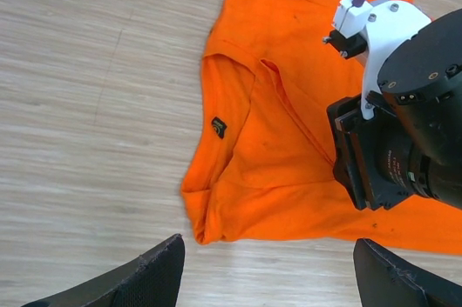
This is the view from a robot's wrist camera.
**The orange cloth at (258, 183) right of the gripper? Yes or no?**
no

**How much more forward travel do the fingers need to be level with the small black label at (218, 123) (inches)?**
8.2 in from the fingertips.

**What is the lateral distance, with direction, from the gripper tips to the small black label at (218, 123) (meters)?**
About 0.058 m left.

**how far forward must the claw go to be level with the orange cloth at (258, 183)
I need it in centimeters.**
Roughly 16.1 cm ahead of the tips.

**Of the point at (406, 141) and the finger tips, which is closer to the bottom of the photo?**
The finger tips are nearer the bottom of the photo than the point at (406, 141).

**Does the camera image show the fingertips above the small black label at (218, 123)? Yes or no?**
No.

